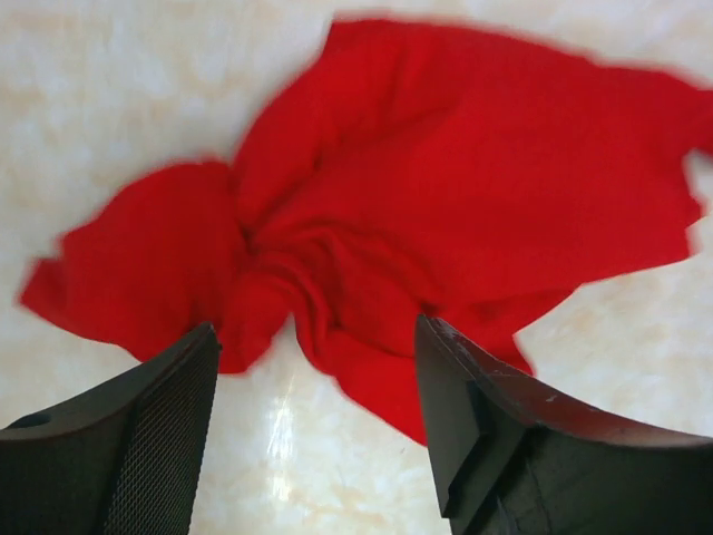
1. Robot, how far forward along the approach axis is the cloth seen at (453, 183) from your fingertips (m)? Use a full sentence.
The along-axis distance from the fingertips to the cloth seen at (453, 183) works out to 0.174 m.
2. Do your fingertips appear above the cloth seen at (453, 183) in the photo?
No.
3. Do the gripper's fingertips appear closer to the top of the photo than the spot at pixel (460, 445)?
Yes.
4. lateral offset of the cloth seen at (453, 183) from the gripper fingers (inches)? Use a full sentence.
In the left-right direction, the cloth seen at (453, 183) is displaced from the claw by 3.5 in to the right.
